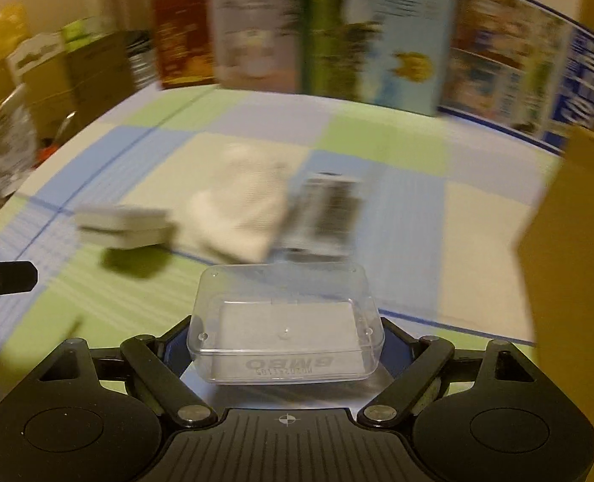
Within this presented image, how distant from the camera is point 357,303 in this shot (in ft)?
0.41

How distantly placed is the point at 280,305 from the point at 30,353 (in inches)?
7.71

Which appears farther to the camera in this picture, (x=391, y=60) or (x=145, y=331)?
(x=391, y=60)

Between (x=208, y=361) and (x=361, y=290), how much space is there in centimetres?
6.7

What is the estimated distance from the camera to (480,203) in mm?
278

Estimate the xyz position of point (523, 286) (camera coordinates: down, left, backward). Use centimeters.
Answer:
(3.5, -18.4, -20.8)

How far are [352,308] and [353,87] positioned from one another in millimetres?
380

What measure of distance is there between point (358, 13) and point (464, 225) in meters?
0.29

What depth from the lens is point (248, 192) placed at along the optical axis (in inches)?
8.61

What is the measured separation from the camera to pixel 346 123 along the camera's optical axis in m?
0.38

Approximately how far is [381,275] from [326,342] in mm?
118

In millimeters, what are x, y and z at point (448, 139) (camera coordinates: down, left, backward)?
(-130, -196, -362)

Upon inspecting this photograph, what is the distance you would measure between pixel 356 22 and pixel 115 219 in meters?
0.37

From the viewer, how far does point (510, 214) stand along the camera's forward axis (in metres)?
0.27

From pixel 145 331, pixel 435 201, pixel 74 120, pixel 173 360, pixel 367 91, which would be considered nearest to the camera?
pixel 173 360

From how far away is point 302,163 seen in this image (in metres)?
0.31

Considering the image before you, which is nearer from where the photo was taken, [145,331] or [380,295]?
[145,331]

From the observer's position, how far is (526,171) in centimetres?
32.8

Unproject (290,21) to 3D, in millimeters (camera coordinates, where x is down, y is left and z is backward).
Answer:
(-297, 6, -357)

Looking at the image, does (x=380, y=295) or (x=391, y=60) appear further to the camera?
(x=391, y=60)

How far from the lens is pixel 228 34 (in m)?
0.39

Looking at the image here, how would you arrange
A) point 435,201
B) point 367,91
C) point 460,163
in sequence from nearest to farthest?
point 435,201
point 460,163
point 367,91

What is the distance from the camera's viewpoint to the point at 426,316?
195 millimetres
